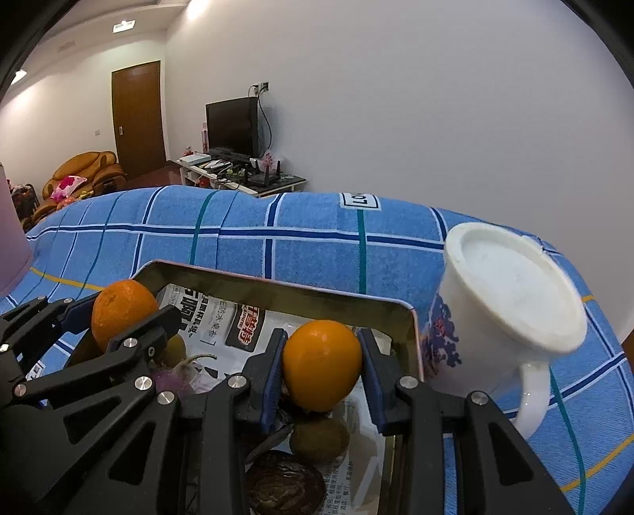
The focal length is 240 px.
[request] Checking: how far is the white mug near (503,313) from my camera right now? Give it in centimeters. No need to be exact.
[reply] 7 centimetres
[request] How far is the brownish-green fruit near (319,438) from me, looking through this camera? Give it in centimeters. No need to be exact.
[reply] 10 centimetres
[request] Camera distance of pixel (409,136)? Give it in centimeters. No need to be exact.
[reply] 89 centimetres
[request] Taking pixel (293,441) as the reference, how far behind it is pixel (385,155) in depth? Give it in centimeters. No need to be exact.
[reply] 92 centimetres
